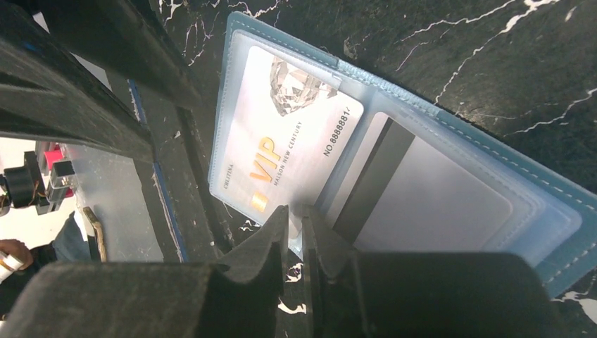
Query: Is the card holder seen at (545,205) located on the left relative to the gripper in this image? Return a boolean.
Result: False
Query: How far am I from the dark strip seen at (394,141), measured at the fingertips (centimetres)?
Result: 6.1 cm
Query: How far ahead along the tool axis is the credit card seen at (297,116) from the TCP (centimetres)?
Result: 2.3 cm
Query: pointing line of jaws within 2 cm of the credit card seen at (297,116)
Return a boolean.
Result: False
